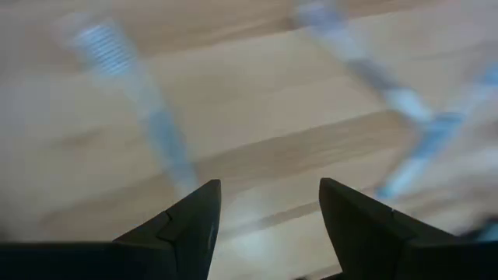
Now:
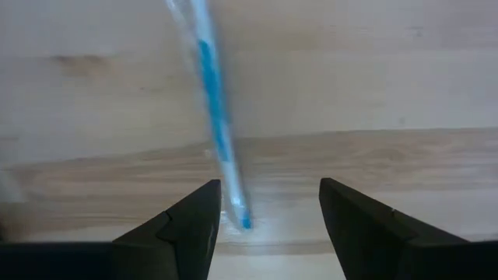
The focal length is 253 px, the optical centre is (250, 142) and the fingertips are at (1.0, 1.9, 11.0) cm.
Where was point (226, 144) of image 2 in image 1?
[185, 166]
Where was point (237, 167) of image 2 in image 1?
[197, 179]
